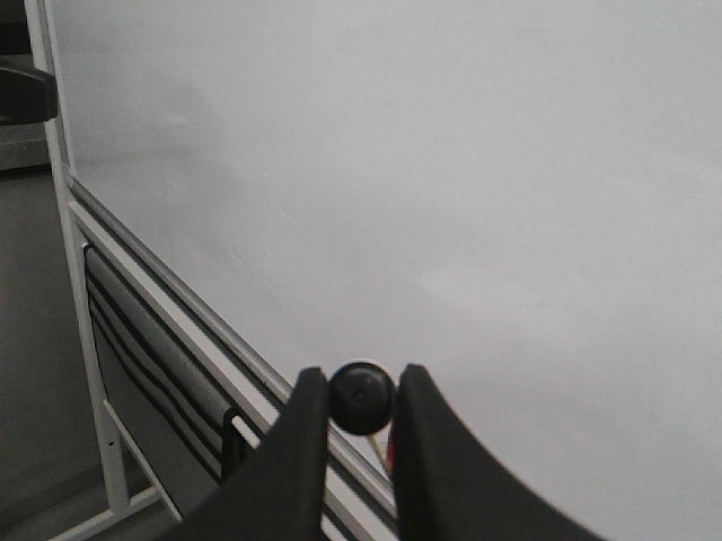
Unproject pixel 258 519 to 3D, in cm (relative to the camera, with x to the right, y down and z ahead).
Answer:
(-1.2, 3.0, 6.4)

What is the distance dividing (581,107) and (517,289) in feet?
0.266

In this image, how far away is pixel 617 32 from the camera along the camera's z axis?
190 mm

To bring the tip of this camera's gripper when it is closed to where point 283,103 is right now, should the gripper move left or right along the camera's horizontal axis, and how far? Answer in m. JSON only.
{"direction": "left", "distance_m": 0.051}

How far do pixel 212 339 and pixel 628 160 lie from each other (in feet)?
1.430

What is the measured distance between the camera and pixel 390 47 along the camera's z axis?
10.42 inches

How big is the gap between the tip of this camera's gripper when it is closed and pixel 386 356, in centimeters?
21.1

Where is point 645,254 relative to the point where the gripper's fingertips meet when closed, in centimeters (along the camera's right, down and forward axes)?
(10.1, -3.4, 8.5)

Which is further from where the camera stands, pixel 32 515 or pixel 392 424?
pixel 32 515

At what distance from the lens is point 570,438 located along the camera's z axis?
0.246 meters

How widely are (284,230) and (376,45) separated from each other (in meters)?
0.146

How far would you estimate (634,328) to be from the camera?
0.695 ft

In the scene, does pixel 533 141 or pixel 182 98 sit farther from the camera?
pixel 182 98

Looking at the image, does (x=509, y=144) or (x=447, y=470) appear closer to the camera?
(x=447, y=470)

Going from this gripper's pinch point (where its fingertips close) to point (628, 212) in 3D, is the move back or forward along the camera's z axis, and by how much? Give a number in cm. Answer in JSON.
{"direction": "forward", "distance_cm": 8.6}

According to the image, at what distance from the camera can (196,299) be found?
517 millimetres

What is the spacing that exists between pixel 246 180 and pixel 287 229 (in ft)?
0.177

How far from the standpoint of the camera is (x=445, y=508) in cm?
6.6

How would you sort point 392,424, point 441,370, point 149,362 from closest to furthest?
point 392,424 → point 441,370 → point 149,362

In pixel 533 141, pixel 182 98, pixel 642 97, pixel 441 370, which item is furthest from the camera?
pixel 182 98

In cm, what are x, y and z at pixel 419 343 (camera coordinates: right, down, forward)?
(2.9, 4.6, 30.3)

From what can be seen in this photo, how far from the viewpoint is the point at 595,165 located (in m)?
0.207

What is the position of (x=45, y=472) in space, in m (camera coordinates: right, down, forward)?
(-0.629, 0.421, 1.094)

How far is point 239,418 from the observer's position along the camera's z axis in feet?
1.737

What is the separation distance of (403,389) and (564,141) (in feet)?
0.494

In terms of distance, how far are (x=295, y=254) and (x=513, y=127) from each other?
0.187 m

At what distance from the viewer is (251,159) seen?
15.04 inches
